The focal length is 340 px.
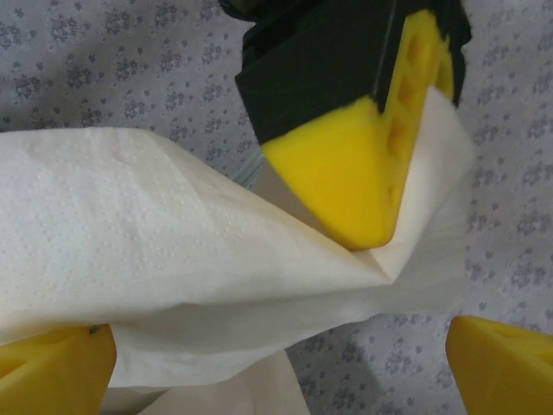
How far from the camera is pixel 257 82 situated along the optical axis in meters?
0.101

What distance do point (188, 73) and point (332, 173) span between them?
71.7 cm

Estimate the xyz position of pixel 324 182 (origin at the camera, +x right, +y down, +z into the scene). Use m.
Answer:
(0.012, -0.006, 0.088)

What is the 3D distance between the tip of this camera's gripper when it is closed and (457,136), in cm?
7.5

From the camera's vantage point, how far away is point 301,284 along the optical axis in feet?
0.274

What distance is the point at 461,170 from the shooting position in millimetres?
97

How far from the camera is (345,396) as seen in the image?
640 mm

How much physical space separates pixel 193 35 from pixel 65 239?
698 mm

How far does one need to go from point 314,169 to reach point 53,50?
0.697 m

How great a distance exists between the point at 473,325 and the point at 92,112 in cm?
77.8

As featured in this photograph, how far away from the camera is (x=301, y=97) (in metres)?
0.089

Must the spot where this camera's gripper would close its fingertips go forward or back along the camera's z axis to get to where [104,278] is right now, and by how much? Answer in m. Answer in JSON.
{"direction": "back", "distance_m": 0.017}

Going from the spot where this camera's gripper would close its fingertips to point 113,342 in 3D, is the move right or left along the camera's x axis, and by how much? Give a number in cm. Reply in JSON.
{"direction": "left", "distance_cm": 4.8}

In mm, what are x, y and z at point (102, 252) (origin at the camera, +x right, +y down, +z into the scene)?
(-39, 10, 74)

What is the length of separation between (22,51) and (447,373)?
0.899 metres

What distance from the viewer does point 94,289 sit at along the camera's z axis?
76 mm

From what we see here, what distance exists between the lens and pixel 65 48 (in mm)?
593

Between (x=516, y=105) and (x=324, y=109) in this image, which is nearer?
(x=324, y=109)

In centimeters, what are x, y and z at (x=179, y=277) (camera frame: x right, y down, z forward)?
(-2.3, 1.6, 7.8)

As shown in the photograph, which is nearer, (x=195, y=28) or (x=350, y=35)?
(x=350, y=35)

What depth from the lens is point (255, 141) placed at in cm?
92.2

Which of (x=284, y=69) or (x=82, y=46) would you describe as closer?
(x=284, y=69)

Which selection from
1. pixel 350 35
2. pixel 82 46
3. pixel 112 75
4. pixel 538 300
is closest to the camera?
pixel 350 35

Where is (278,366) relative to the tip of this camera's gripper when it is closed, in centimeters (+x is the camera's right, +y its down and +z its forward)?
(0.0, 10.3, 20.1)

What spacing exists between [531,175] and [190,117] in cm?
69.5

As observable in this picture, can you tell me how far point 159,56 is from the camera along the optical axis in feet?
2.185

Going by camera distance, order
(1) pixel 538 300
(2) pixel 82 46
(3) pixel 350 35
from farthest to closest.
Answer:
(2) pixel 82 46, (1) pixel 538 300, (3) pixel 350 35
